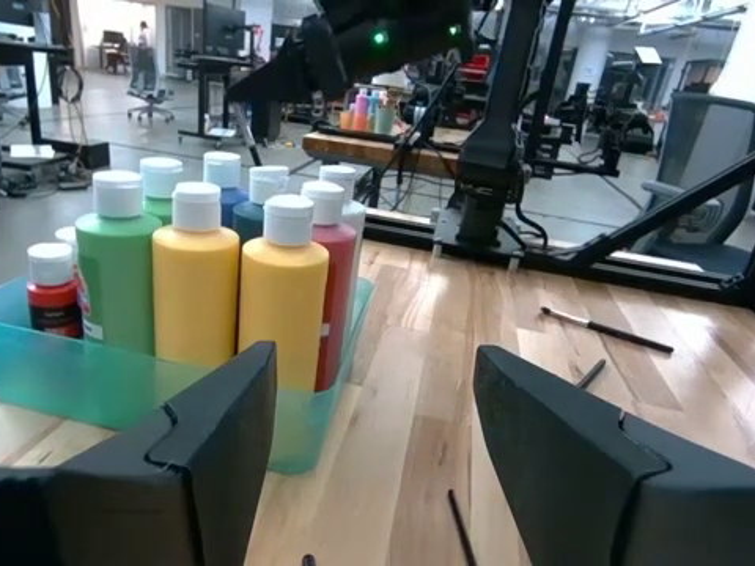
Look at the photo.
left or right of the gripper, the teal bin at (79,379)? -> left
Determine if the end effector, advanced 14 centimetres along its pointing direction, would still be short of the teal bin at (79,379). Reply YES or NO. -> YES.
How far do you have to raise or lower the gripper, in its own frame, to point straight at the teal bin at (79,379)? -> 11.5 centimetres down.
